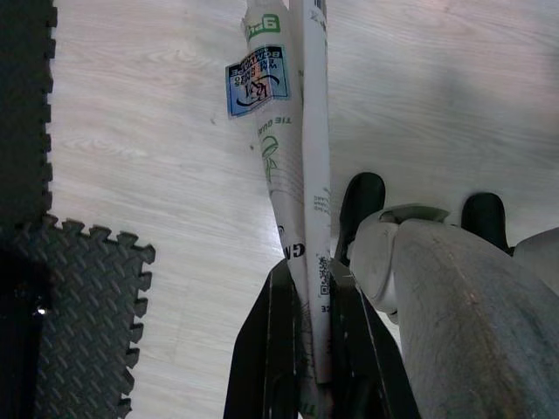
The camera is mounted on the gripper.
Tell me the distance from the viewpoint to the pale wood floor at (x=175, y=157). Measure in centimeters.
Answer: 67.6 centimeters
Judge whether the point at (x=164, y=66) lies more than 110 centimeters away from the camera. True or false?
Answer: false
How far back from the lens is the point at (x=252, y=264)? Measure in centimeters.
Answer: 70.3 centimeters
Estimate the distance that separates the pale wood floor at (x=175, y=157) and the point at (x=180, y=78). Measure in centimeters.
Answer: 14.6 centimeters
